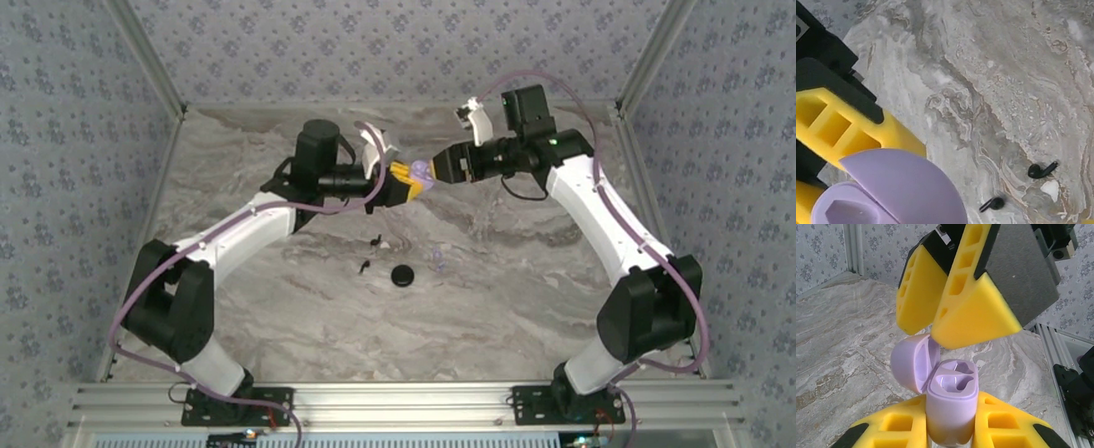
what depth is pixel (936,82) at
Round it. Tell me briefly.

About 50 cm from the camera.

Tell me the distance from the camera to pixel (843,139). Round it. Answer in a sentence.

It's about 13 cm away.

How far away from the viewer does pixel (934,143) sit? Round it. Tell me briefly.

Roughly 47 cm.

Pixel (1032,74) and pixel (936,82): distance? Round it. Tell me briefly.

15 cm

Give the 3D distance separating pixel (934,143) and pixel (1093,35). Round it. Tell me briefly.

Approximately 24 cm.

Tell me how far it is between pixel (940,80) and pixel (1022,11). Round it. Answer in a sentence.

That's roughly 15 cm.

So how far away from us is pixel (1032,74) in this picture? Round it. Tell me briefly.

40 cm from the camera.

